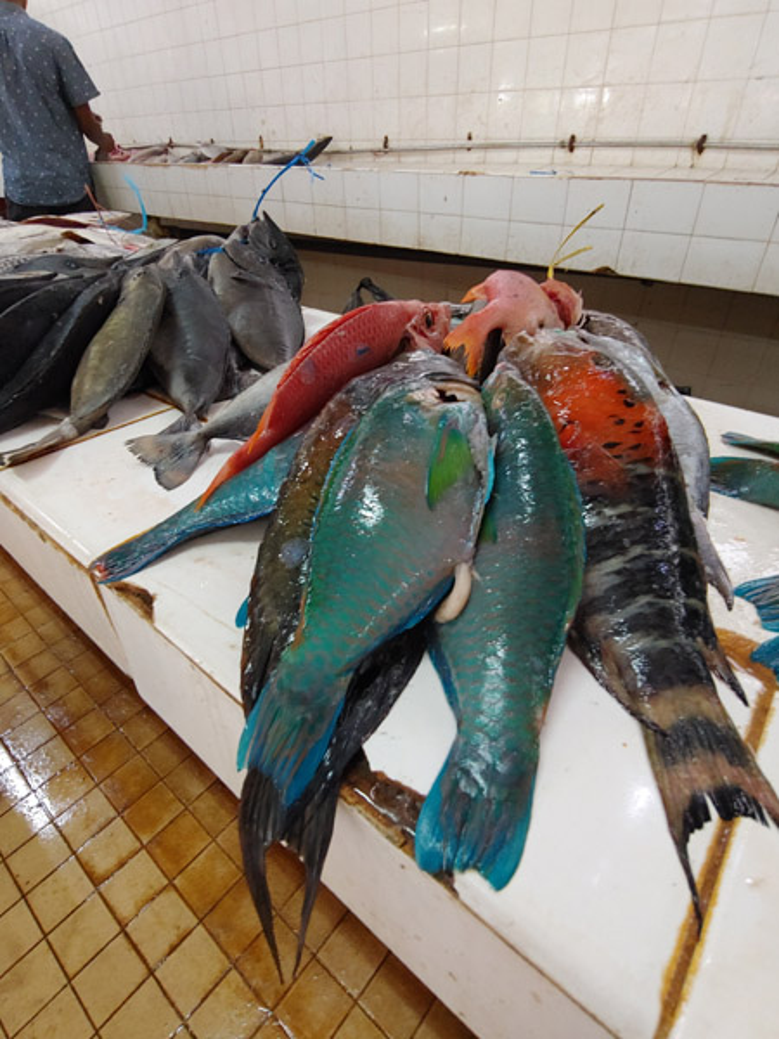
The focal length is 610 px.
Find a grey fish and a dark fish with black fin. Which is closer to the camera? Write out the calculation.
Grey fish: pixel (189, 343), depth ≈ 74.9 cm
Dark fish with black fin: pixel (675, 421), depth ≈ 52.4 cm
Comparison: 52.4 < 74.9
Closer to the camera: dark fish with black fin
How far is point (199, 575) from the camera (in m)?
0.46
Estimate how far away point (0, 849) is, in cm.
48.7
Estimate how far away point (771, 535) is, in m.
0.47
